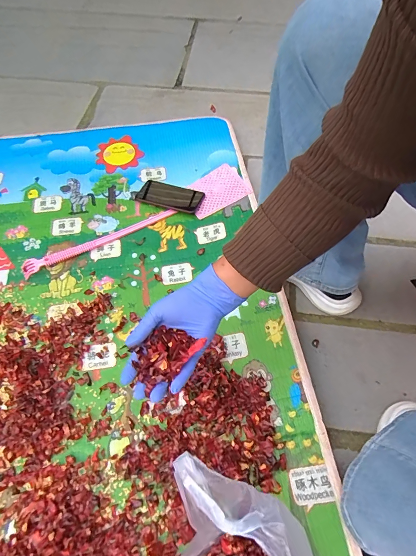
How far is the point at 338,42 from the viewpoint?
0.351 metres

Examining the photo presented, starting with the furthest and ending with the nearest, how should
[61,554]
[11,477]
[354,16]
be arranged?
[11,477]
[61,554]
[354,16]

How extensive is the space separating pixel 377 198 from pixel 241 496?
1.310 ft

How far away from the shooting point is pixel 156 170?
35.04 inches

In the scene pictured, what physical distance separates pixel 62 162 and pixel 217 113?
1.615ft

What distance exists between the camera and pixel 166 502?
50.6cm

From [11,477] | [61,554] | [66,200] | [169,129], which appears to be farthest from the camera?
[169,129]

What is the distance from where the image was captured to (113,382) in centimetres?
59.8

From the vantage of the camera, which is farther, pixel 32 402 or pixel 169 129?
pixel 169 129

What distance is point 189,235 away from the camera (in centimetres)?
76.5

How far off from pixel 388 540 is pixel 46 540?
45.8 centimetres

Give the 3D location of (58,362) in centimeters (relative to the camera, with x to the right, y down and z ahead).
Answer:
(-27.9, 15.6, 61.0)

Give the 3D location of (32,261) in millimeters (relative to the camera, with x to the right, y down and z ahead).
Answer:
(-384, -37, 715)

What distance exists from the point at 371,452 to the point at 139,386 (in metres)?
0.351

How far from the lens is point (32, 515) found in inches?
19.46

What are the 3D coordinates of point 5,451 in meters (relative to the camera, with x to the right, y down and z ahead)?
(-0.332, 0.284, 0.535)

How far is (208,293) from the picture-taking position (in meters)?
0.425

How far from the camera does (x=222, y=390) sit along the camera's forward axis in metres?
0.576

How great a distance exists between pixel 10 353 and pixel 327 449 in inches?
22.87

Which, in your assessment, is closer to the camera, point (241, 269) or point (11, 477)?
point (241, 269)

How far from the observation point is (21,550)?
18.56 inches

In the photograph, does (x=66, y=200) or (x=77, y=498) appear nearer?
(x=77, y=498)

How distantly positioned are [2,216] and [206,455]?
708 mm
